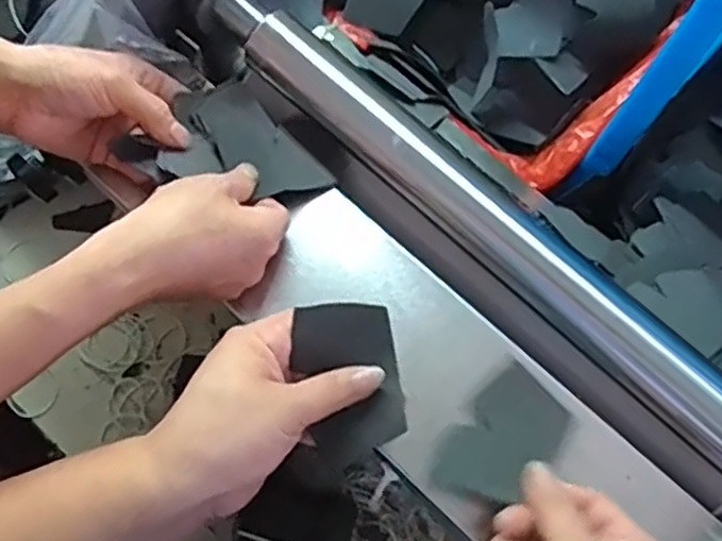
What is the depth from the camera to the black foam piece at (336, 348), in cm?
37.3
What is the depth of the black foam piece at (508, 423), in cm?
41.7
